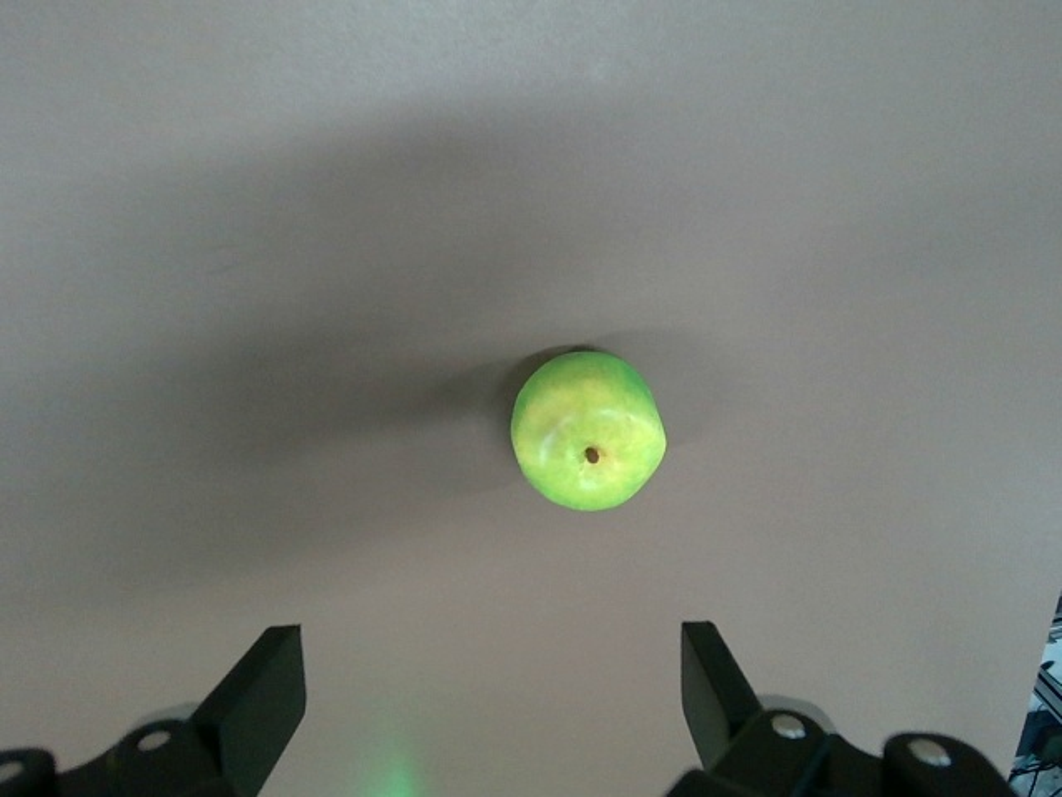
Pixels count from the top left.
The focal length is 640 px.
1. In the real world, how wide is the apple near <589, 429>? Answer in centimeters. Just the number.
7.7
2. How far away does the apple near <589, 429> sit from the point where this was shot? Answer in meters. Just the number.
0.317
